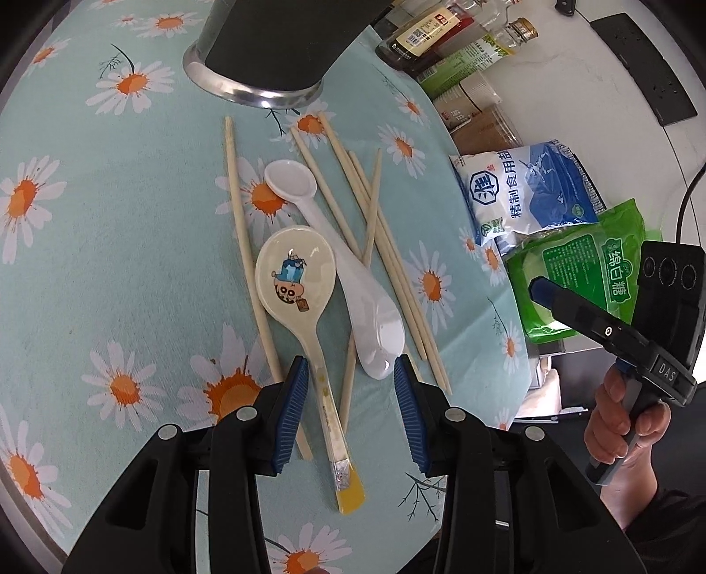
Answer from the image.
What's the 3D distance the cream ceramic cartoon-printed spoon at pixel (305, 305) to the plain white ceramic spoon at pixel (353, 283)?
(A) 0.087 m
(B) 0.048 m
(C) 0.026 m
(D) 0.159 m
(C)
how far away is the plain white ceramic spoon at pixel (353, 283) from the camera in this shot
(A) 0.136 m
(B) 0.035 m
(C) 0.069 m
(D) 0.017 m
(A)
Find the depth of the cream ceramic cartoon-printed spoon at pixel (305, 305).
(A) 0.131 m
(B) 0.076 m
(A)
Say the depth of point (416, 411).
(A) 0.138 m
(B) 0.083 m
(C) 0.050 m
(B)
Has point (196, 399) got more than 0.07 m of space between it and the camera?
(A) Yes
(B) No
(A)
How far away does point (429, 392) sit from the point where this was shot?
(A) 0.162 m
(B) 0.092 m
(B)
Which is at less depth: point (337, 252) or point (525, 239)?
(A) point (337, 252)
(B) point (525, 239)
(A)
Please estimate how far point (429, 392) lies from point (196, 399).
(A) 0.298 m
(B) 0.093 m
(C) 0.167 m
(B)
